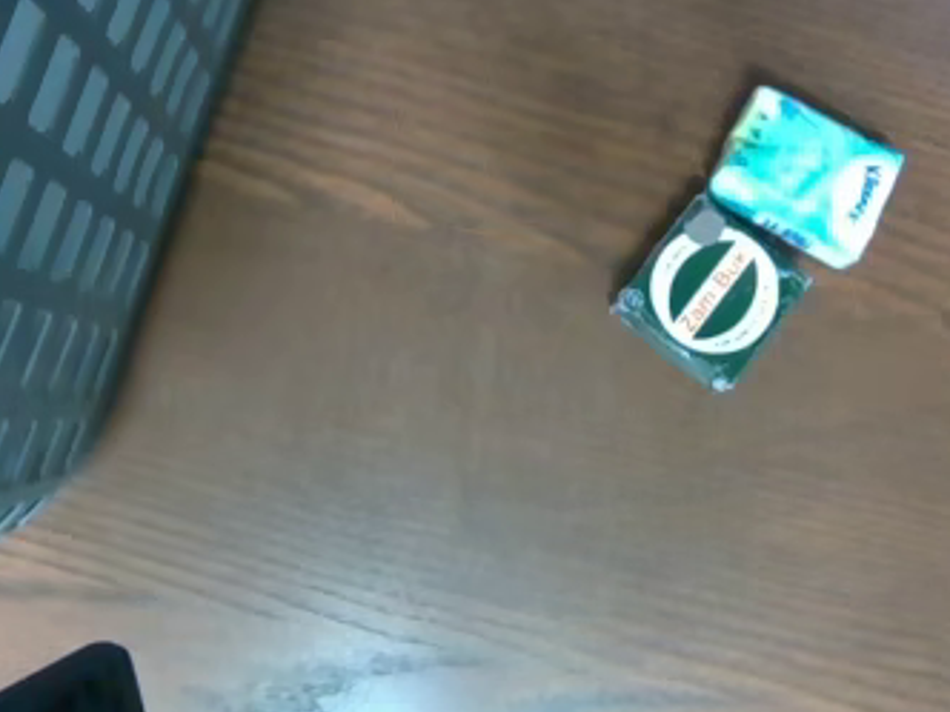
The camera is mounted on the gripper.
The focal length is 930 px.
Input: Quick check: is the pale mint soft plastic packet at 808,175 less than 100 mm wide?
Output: yes
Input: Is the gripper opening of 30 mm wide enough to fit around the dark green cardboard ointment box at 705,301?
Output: no
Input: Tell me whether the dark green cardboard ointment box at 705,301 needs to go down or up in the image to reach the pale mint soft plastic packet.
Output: up
